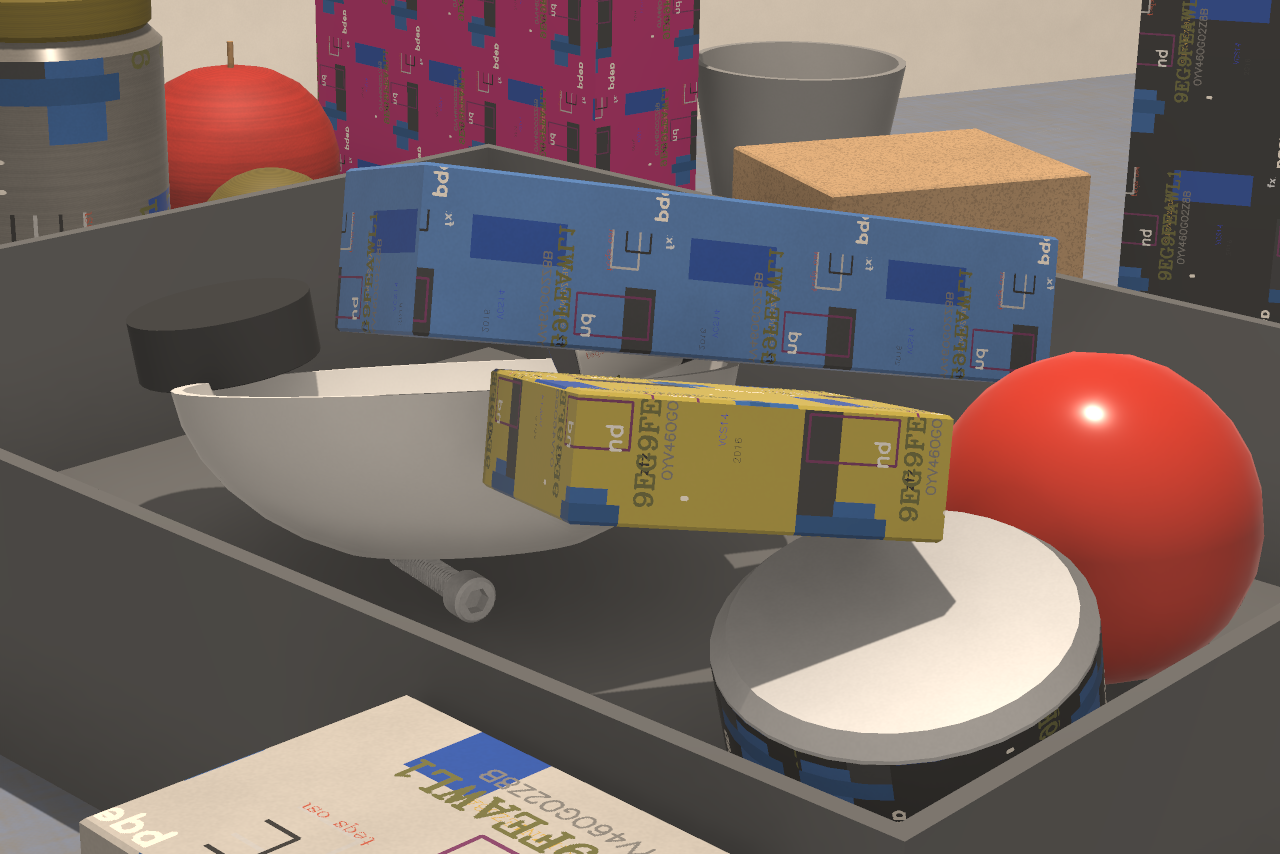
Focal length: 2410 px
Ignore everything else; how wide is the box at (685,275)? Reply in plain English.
Maybe 39 millimeters.
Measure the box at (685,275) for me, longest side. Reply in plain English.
Around 189 millimeters, longest side.
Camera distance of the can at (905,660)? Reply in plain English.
I'd say 511 millimeters.
